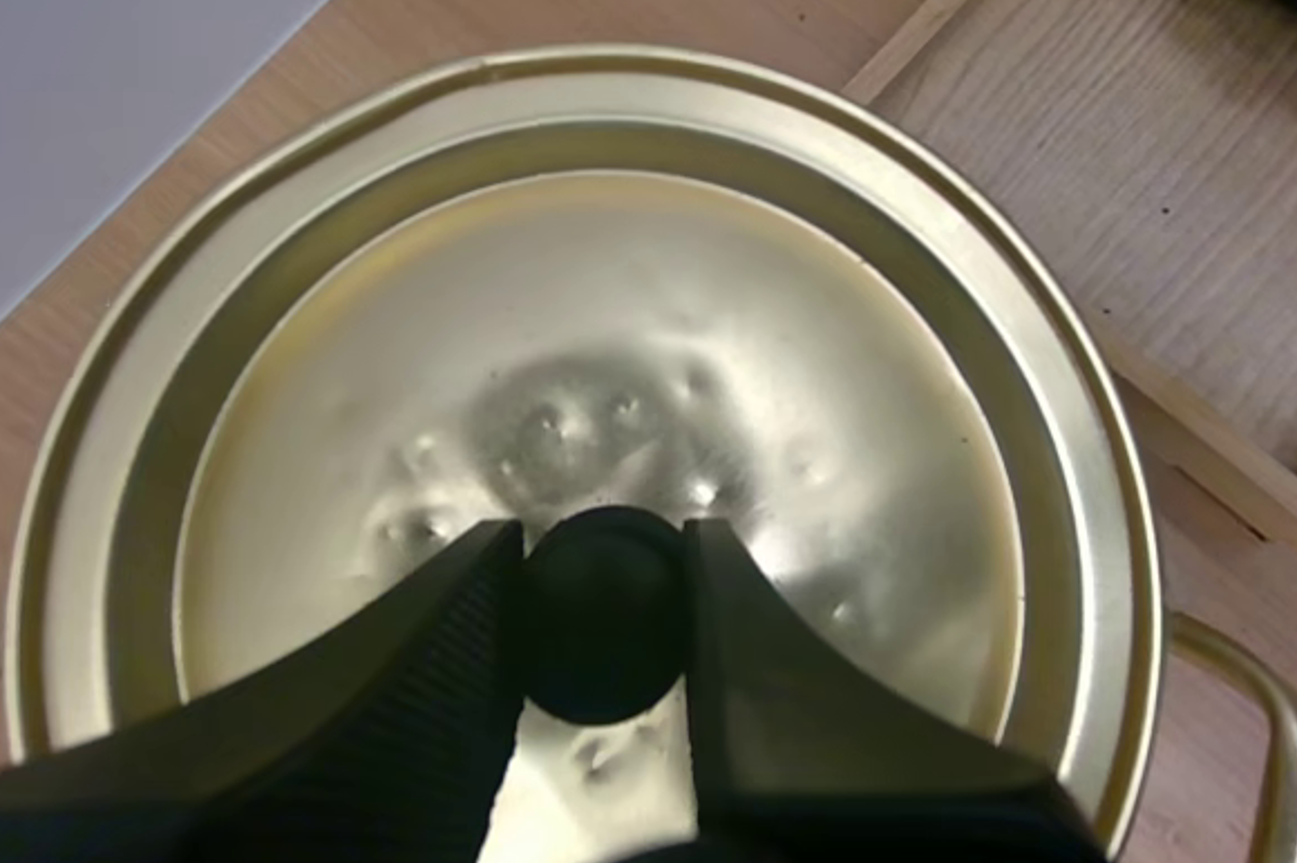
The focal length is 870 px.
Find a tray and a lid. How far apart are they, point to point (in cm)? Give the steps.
Tray: pixel (1186, 139), depth ≈ 23.9 cm
Lid: pixel (540, 287), depth ≈ 14.5 cm
Gap in the image plane ≈ 16.8 cm
Depth gap = 23.9 - 14.5 = 9.4 cm
Total distance = √(gap in the image plane² + depth gap²) = √(16.8² + 9.4²) = 19.3 cm
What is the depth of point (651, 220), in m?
0.147
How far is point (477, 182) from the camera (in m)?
0.145
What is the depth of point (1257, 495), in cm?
20.8
